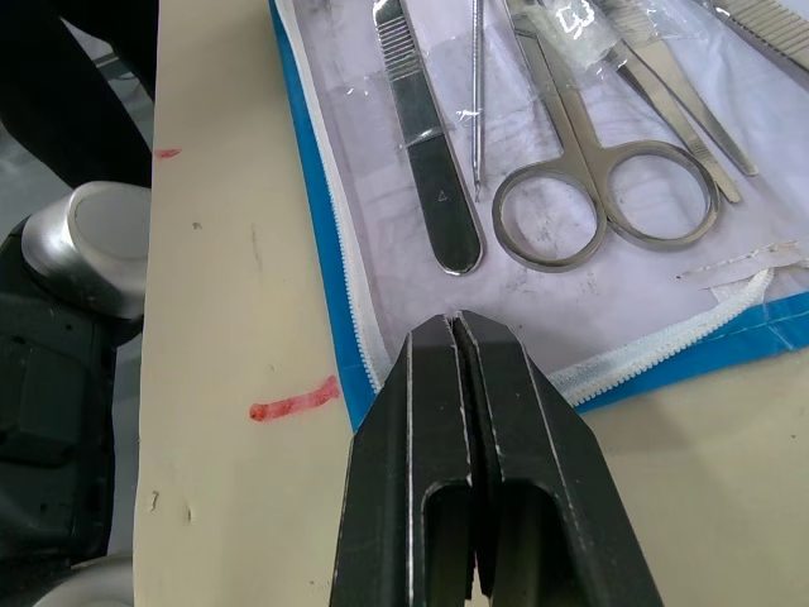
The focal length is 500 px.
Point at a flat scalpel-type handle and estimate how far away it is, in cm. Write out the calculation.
Position in the image: (430, 166)
Endpoints: (404, 142), (443, 131)
Apparent span = √((443 - 404)² + (142 - 131)²) = 41 px
Real span ≈ 1.0 cm
Distance = focal length · real span / apparent span = 500 · 1.0 / 41 = 12.2 cm
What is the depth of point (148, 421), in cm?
11.5
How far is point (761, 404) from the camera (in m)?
0.09
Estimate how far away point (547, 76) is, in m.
0.13
